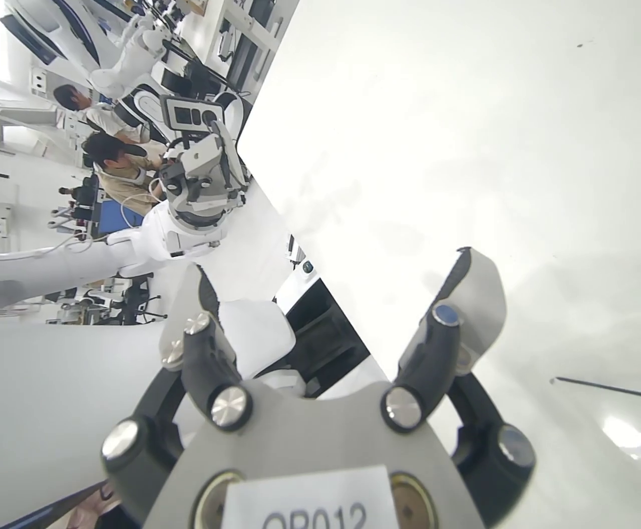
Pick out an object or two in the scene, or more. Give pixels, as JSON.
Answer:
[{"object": "white label", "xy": [313, 501]}]

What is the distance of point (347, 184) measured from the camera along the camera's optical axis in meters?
0.354

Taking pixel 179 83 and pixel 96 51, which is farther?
pixel 179 83

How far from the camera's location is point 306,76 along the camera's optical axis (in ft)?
1.452

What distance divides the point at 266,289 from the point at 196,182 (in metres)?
1.630

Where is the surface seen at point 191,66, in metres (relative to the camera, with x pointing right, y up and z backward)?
(-1.383, 1.912, -2.280)

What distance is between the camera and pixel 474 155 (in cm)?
24.3

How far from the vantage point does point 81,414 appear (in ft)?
0.872

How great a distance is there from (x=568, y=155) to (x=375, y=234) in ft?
0.629

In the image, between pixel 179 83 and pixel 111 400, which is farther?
pixel 179 83

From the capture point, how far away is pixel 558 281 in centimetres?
19.0

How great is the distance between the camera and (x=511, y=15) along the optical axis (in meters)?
0.227

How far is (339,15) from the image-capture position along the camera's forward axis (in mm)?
394

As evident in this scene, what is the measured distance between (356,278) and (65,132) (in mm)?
4745

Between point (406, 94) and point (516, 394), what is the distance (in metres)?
0.355

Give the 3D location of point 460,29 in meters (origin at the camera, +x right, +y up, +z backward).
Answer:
(0.156, 0.258, -0.259)

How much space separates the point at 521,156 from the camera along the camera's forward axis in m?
0.216
